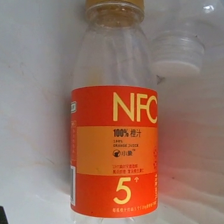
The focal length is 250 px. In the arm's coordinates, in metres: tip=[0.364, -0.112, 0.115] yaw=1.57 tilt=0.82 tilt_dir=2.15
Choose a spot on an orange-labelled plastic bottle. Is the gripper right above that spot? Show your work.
Orange-labelled plastic bottle: pixel (115, 151)
Going straight down, the gripper lands at: (34, 175)
Gap right in the image ≈ 0.025 m
Gap up in the image ≈ 0.018 m
Image right, in the arm's axes = (cos(yaw), sin(yaw)) = (cos(1.57), sin(1.57)) = (0.001, 1.000)
Image up, in the arm's axes = (-sin(yaw), cos(yaw)) = (-1.000, 0.001)
Move = gap right × image right + gap up × image up = 0.025 × (0.001, 1.000) + 0.018 × (-1.000, 0.001) = (-0.018, 0.025) m
New position = tip + move = (0.364, -0.112) + (-0.018, 0.025) = (0.346, -0.087) m
Length of the move = √((-0.018)² + 0.025²) = 0.031 m
Lined up (within 0.02 m)? 0.031 ≥ 0.02, so no
